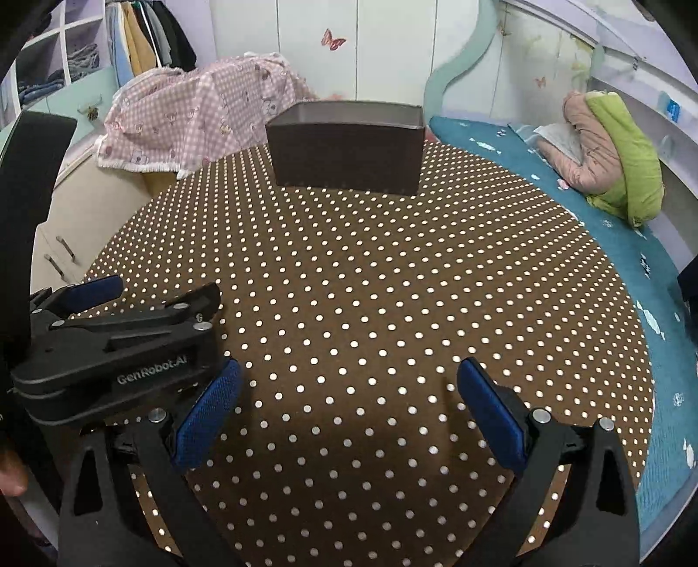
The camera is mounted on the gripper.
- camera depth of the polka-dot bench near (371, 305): 16.4 cm.
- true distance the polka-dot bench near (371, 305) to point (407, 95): 148.0 cm.
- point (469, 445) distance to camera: 10.7 cm.
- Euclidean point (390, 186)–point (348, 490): 23.4 cm.
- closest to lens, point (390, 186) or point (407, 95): Point (390, 186).
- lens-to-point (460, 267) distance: 18.2 cm.
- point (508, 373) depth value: 13.1 cm.
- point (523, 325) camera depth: 14.8 cm.
